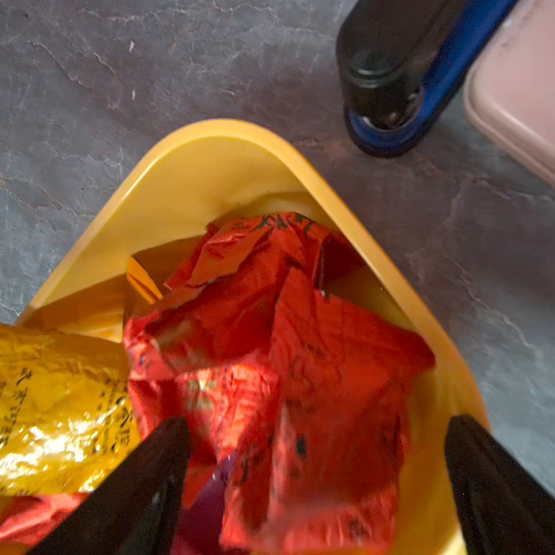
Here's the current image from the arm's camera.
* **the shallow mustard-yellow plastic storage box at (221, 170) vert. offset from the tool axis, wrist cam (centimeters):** up: 5.1
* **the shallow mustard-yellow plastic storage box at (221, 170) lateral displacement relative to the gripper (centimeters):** left: 3.9
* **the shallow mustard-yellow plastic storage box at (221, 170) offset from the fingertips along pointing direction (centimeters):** 7.7
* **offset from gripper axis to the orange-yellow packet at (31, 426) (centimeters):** left: 11.1, down: 3.1
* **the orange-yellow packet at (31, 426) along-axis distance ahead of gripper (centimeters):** 2.7
